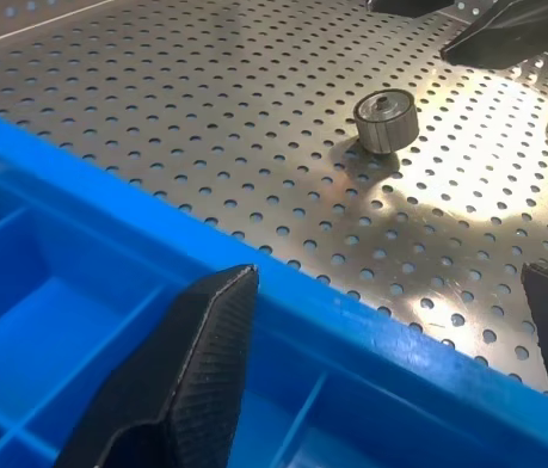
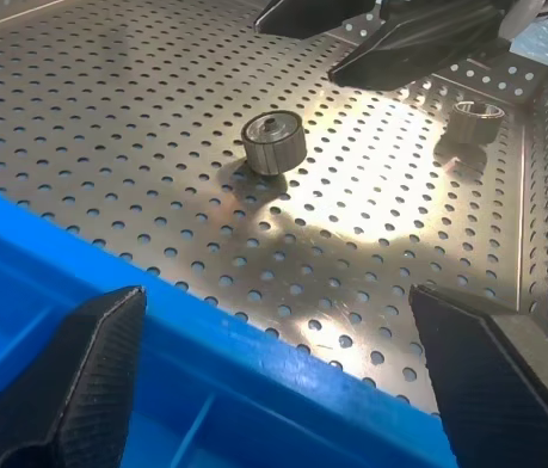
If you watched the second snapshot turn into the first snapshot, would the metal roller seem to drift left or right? right
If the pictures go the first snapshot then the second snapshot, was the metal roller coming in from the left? no
